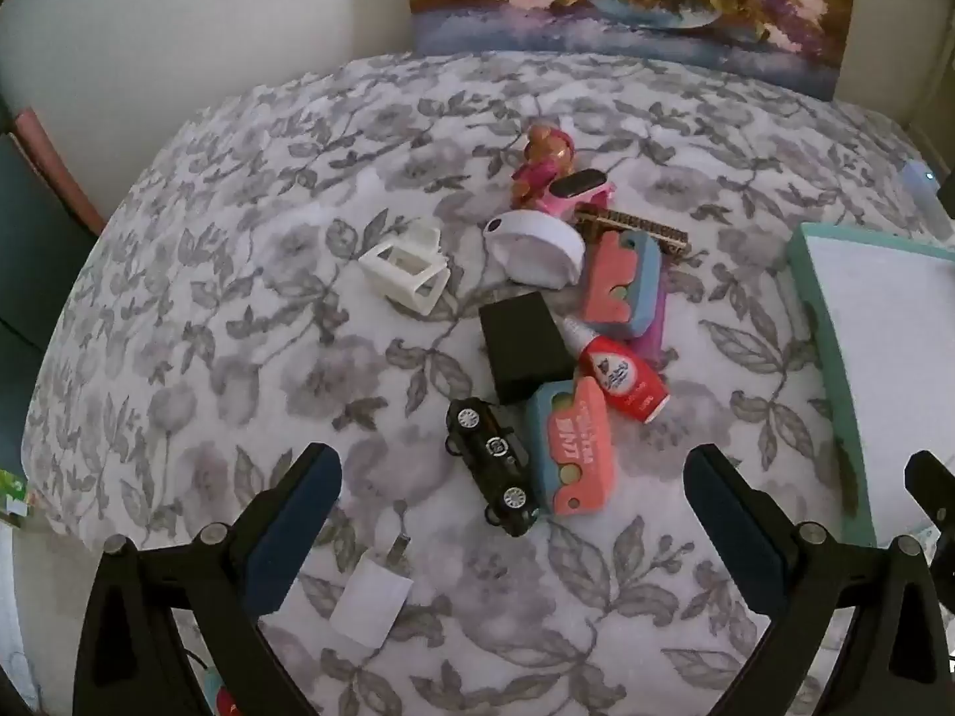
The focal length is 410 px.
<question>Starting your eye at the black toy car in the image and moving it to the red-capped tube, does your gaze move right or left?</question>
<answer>right</answer>
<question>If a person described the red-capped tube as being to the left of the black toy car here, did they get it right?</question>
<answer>no</answer>
